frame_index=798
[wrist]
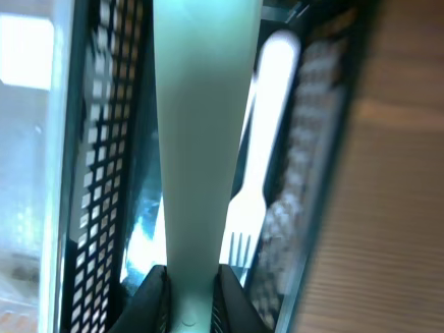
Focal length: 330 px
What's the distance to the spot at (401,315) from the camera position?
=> 26 centimetres
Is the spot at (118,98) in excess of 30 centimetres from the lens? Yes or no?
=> no
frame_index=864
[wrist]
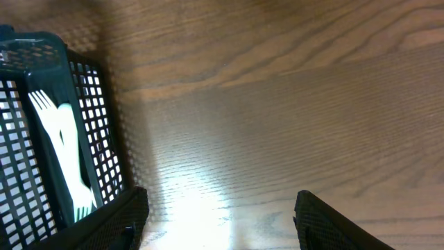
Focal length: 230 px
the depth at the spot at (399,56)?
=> 27 centimetres
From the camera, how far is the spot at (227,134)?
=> 29 centimetres
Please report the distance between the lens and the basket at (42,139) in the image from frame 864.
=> 29 centimetres
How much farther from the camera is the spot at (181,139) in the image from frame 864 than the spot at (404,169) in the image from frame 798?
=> 6 centimetres
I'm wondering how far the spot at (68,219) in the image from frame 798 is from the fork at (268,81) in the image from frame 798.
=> 15 centimetres
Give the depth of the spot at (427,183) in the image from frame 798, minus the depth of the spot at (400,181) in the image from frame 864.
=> -5 centimetres
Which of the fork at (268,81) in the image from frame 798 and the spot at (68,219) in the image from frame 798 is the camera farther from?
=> the fork at (268,81) in the image from frame 798
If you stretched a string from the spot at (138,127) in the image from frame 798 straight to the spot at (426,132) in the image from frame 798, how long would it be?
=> 19 centimetres
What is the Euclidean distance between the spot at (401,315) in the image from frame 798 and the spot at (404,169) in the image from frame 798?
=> 11 centimetres
